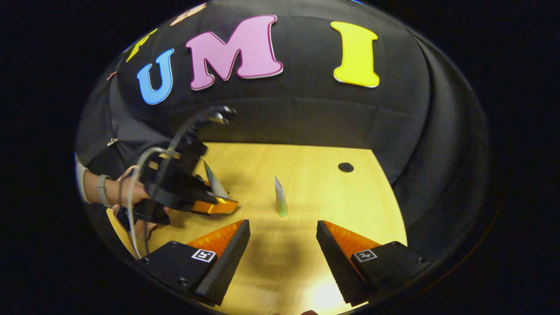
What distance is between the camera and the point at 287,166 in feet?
1.53

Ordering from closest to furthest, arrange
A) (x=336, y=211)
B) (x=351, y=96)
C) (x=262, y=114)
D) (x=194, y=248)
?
(x=194, y=248), (x=336, y=211), (x=351, y=96), (x=262, y=114)

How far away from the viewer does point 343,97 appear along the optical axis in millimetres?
371

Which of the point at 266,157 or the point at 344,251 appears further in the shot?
the point at 266,157

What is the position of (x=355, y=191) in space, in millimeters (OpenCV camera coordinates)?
(208, 96, 346)

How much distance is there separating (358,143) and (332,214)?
1.144 ft

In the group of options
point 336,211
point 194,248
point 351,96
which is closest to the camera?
point 194,248

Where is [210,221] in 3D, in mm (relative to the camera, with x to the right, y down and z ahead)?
(-183, 177, 296)

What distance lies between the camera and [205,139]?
24.11 inches

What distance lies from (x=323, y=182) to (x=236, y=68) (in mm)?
493

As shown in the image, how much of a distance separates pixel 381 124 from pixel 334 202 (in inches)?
14.62

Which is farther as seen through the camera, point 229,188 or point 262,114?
point 262,114

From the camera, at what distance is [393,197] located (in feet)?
0.97

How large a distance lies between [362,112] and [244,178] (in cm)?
47.0

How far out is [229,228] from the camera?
0.389ft

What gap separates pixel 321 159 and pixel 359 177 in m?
0.15

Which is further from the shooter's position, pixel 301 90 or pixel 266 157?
pixel 266 157

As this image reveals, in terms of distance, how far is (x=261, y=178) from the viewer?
0.43 meters

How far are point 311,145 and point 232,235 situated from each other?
1.630 ft

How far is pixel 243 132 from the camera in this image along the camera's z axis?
1.806 feet

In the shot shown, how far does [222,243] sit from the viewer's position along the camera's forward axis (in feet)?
0.29

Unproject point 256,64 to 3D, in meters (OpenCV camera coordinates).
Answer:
(-0.077, -0.339, 0.325)

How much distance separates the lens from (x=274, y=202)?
1.139 feet
